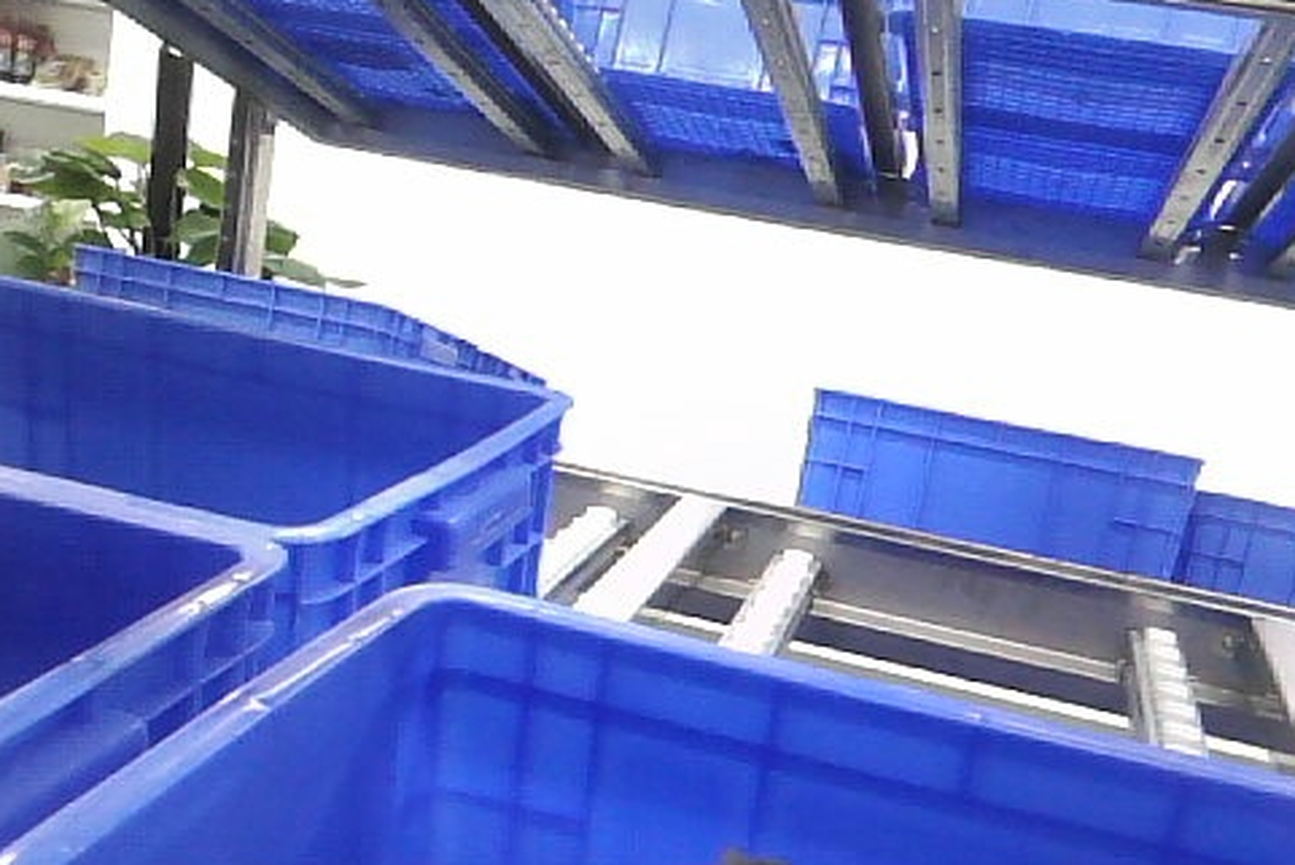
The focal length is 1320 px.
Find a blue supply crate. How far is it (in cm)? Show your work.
Pixel: (895, 462)
Edge pixels: (809, 447), (1184, 520)
Apparent size = sqrt((1184 - 809)**2 + (520 - 447)**2) = 382 px
Actual size ~ 42.2 cm
Distance from the camera = focal length * actual size / apparent size = 1320 * 42.2 / 382 = 145.8 cm
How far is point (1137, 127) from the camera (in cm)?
144.3
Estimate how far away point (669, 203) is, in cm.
192.3
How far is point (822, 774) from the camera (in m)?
0.471
